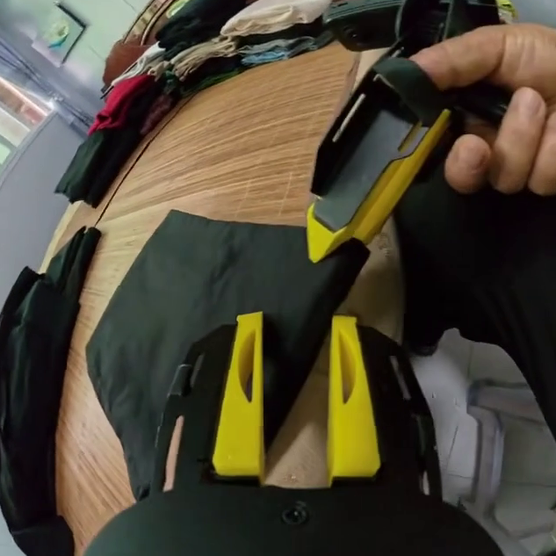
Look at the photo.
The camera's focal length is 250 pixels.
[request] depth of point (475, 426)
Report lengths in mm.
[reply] About 563 millimeters from the camera.
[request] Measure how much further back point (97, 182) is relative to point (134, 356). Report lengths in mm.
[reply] Point (97, 182) is 626 millimeters farther back.
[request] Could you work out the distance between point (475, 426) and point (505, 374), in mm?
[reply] Somewhere around 210 millimeters.
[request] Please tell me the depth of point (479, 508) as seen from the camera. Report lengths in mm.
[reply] Its depth is about 334 millimeters.
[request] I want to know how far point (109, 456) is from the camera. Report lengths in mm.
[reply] It's about 314 millimeters away.
